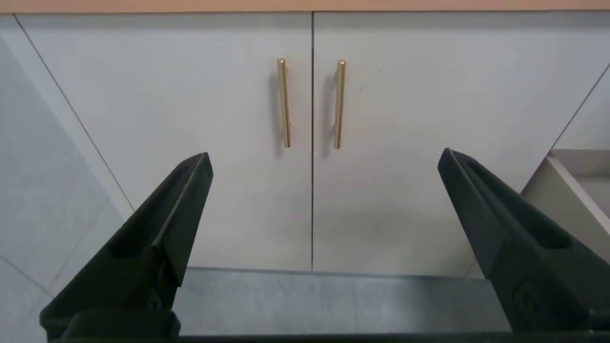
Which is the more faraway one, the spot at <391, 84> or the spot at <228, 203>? spot at <228, 203>
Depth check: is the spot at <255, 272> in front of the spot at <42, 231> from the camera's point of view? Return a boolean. False
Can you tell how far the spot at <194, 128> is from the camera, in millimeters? 516
